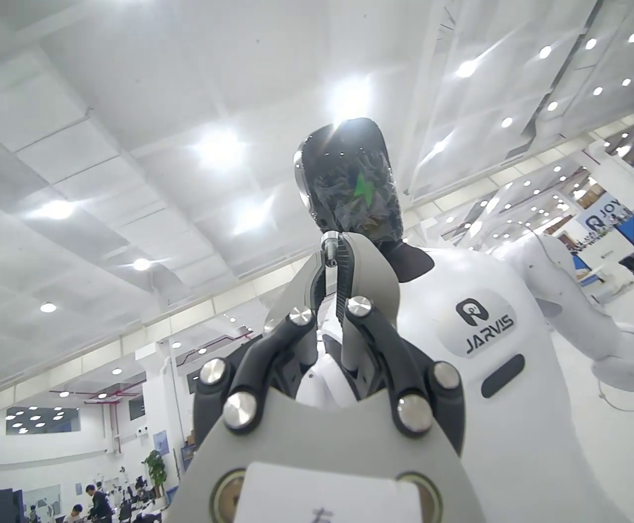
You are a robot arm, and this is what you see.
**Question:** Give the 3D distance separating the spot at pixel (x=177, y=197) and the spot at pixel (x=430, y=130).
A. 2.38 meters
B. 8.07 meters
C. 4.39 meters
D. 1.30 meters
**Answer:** C

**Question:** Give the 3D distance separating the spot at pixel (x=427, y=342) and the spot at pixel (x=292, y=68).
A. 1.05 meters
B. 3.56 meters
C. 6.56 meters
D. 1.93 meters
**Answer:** B

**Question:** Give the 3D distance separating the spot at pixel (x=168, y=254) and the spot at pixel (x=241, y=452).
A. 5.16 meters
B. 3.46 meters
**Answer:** A

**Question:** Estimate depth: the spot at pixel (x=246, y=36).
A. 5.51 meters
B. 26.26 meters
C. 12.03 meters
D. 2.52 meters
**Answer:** D

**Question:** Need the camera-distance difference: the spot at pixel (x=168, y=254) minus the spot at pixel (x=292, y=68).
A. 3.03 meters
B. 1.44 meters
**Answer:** B

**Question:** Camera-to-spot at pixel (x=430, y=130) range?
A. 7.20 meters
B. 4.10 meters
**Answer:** B

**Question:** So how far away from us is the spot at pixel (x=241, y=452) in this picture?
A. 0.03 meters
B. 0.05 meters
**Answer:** B

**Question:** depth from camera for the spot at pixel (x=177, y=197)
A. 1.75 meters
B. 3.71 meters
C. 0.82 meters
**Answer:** B

